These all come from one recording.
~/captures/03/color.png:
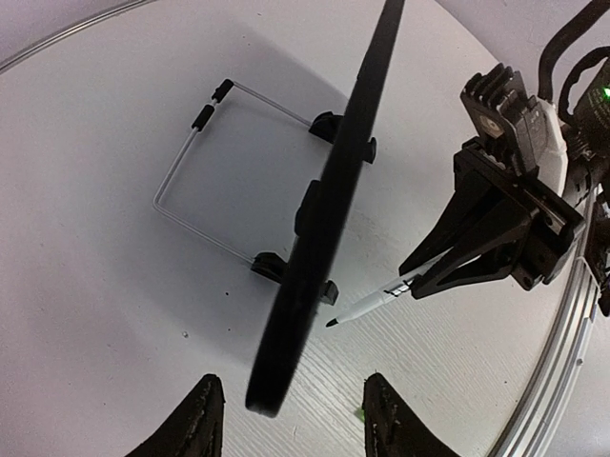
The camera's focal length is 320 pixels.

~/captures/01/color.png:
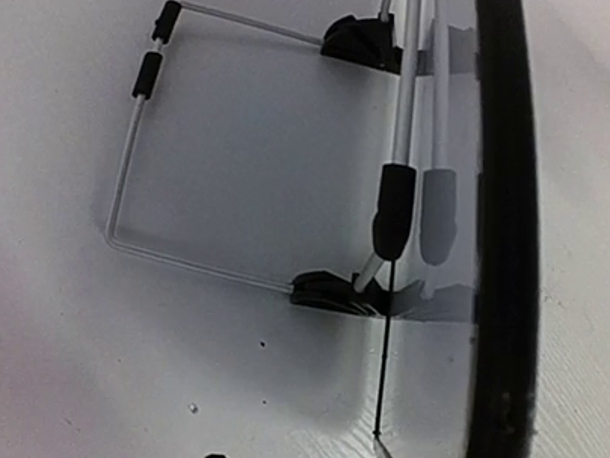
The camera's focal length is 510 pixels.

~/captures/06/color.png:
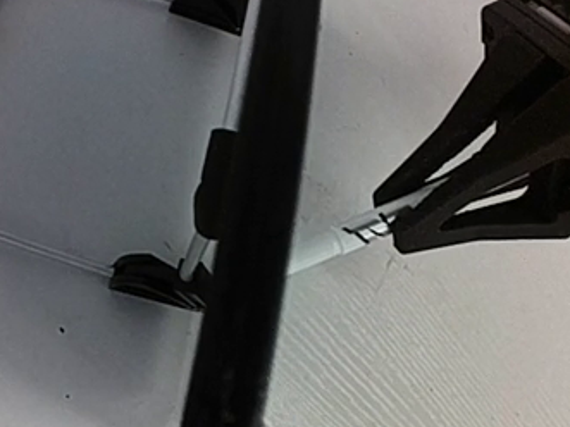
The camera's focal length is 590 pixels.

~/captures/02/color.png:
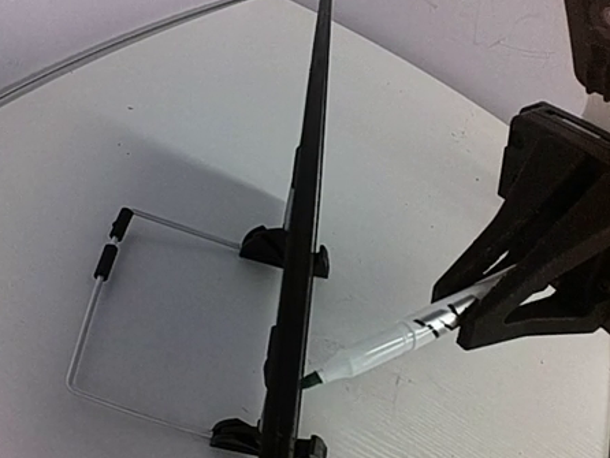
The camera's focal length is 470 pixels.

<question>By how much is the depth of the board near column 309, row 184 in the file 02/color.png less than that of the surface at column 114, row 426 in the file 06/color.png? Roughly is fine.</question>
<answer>120 mm</answer>
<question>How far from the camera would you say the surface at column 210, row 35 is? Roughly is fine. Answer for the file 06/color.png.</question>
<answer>about 317 mm</answer>
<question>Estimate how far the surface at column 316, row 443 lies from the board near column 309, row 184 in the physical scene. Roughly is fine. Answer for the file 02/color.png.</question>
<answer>about 223 mm</answer>
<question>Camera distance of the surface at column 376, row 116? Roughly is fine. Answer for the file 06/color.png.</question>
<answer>about 351 mm</answer>
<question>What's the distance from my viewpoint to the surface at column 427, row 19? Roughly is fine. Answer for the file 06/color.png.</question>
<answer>about 403 mm</answer>
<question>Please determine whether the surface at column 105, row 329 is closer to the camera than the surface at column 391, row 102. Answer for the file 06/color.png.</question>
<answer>yes</answer>
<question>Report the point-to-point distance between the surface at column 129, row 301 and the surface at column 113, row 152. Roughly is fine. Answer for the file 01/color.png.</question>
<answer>about 81 mm</answer>
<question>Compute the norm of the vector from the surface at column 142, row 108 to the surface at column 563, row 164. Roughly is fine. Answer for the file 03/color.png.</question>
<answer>about 349 mm</answer>
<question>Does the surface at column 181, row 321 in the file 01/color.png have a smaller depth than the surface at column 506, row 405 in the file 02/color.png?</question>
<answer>yes</answer>
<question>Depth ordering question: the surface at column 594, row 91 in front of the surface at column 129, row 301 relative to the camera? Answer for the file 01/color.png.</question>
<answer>no</answer>
